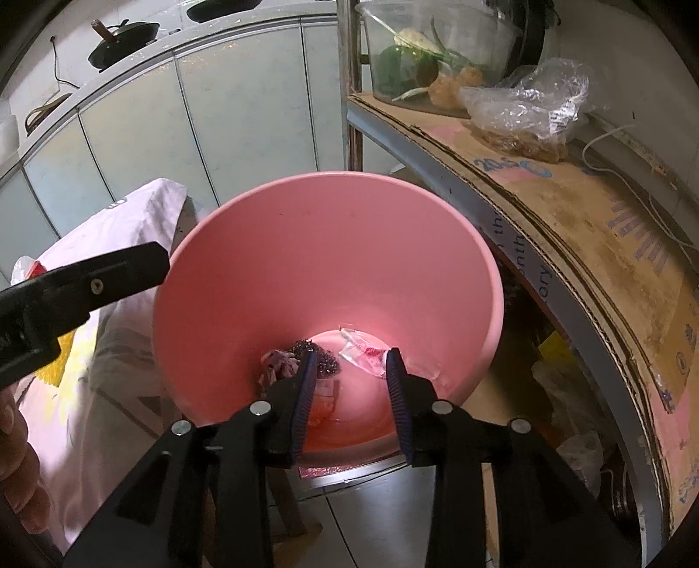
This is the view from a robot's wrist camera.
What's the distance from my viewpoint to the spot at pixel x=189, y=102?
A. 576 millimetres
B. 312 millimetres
A
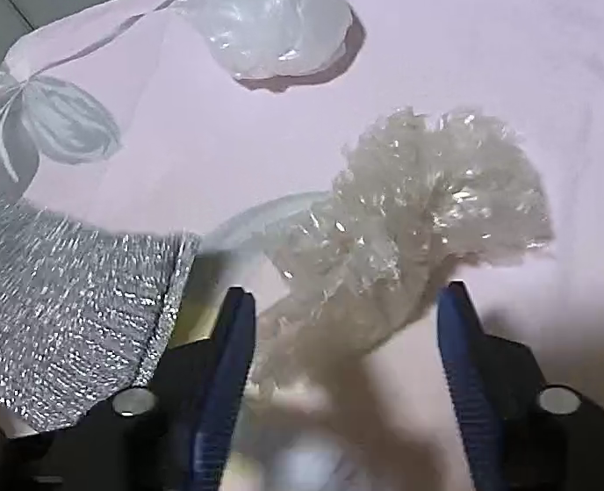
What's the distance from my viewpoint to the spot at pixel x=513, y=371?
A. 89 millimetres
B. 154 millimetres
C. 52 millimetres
A
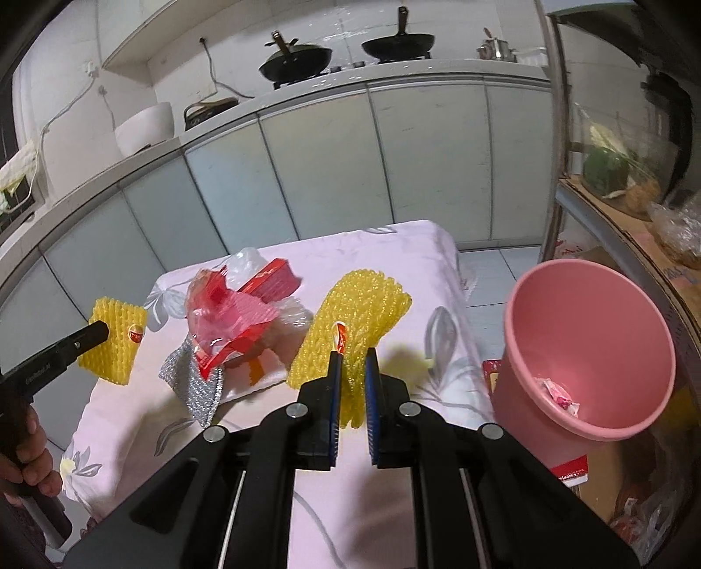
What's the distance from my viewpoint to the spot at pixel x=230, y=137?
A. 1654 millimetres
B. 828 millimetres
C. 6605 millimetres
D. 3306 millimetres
B
